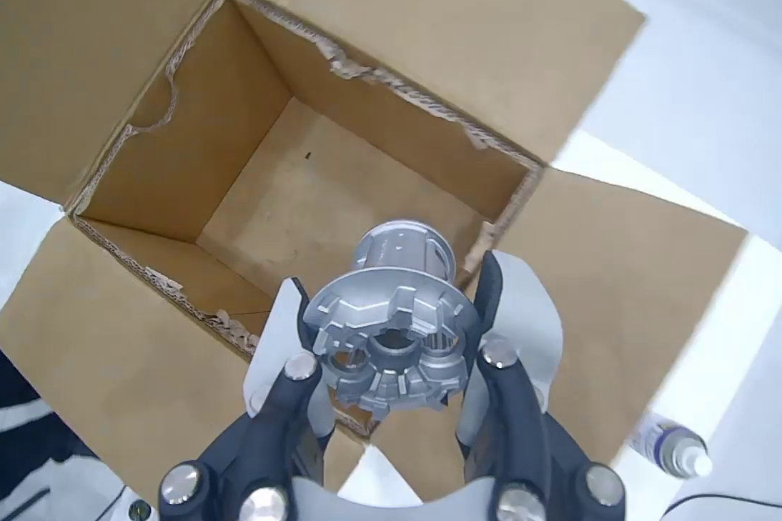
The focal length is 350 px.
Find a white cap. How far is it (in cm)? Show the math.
Pixel: (695, 462)
Opposite edges: (680, 446), (708, 474)
Span in pixels = √((708 − 680)² + (474 − 446)²) = 40 px
Actual span ≈ 3.1 cm
Distance from the camera = focal length × actual span / span in pixels = 350 × 3.1 / 40 = 27.1 cm
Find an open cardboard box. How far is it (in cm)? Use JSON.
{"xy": [174, 121], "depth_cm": 31.4}
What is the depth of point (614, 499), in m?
0.06
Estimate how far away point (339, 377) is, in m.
0.11
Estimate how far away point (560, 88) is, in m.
0.23
